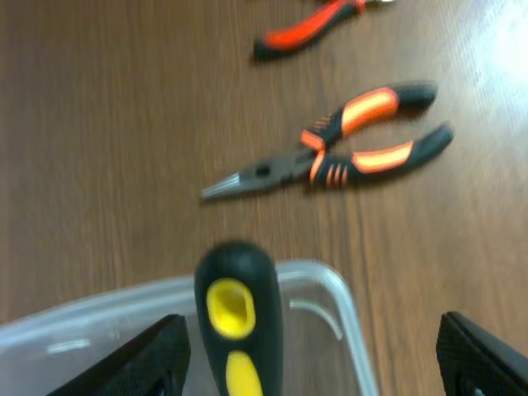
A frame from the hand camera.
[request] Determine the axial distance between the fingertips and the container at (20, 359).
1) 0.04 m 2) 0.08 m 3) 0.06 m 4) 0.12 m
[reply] 4
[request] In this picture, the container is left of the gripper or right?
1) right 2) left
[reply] 2
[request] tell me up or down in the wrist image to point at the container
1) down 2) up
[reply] 1
